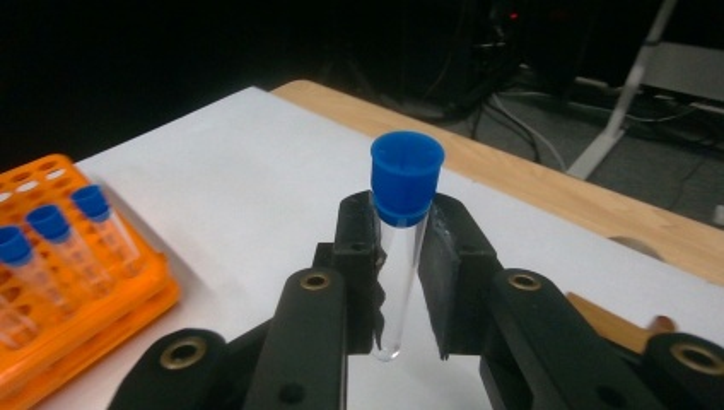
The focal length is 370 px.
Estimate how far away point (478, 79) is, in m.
1.722
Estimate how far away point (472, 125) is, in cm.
170.6
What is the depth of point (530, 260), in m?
0.309
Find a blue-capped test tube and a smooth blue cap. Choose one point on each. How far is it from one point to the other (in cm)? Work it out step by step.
Blue-capped test tube: pixel (46, 219), depth ≈ 20.4 cm
Smooth blue cap: pixel (89, 200), depth ≈ 21.8 cm
Difference in the image plane ≈ 1.7 cm
Depth difference = 21.8 - 20.4 = 1.4 cm
Distance = √(difference in the image plane² + depth difference²) = √(1.7² + 1.4²) = 2.2 cm
